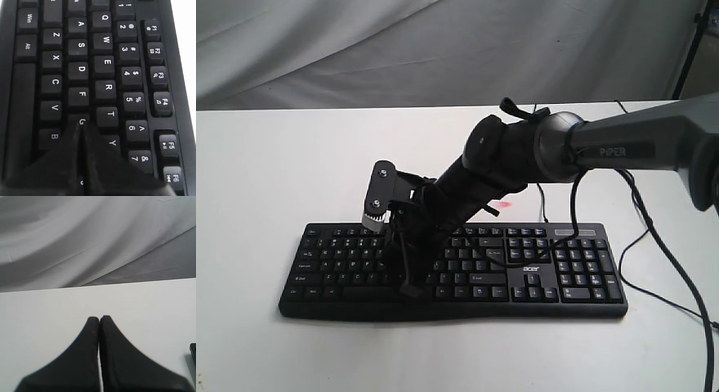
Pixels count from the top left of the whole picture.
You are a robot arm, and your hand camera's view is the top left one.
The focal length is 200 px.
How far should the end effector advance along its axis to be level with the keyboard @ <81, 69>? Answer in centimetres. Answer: 4.1 centimetres.
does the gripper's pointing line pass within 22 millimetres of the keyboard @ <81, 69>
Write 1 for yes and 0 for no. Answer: 0
